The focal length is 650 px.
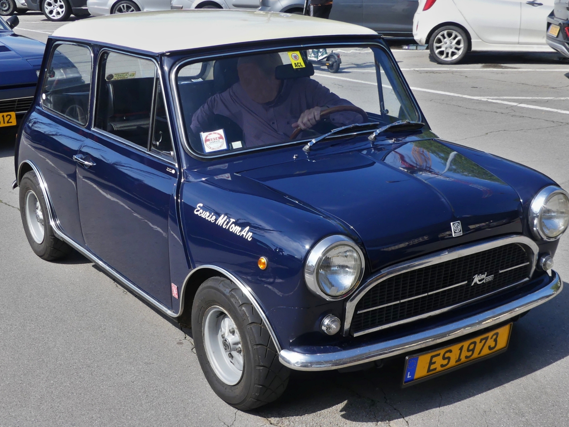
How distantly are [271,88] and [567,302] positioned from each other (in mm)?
2251

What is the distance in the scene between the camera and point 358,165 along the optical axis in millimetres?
3252

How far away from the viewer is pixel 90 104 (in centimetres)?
401

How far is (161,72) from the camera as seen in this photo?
11.0 feet

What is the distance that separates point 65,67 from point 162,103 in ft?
4.96

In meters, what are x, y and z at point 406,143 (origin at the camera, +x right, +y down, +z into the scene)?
(0.68, -0.39, 3.61)

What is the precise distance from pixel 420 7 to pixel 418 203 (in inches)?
414

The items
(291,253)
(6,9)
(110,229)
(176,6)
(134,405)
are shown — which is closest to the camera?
(291,253)

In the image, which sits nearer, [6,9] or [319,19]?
[319,19]

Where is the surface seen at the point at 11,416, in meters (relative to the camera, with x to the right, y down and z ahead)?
(-1.30, 0.97, 3.11)

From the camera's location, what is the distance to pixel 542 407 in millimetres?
3019

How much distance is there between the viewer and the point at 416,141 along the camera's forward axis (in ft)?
12.0

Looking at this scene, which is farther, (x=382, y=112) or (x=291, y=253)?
(x=382, y=112)

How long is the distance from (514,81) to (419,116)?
7.79 meters

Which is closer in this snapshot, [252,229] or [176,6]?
[252,229]

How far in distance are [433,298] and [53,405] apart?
190 centimetres

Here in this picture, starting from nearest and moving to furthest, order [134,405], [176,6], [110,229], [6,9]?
[134,405] → [110,229] → [176,6] → [6,9]

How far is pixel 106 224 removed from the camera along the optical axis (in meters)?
3.82

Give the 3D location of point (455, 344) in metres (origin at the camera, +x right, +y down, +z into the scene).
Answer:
(0.77, 0.59, 2.91)

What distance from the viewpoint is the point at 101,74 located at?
3.93m

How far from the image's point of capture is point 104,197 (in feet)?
12.3

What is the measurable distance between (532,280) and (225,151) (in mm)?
1692

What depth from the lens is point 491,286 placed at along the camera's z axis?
10.1 ft
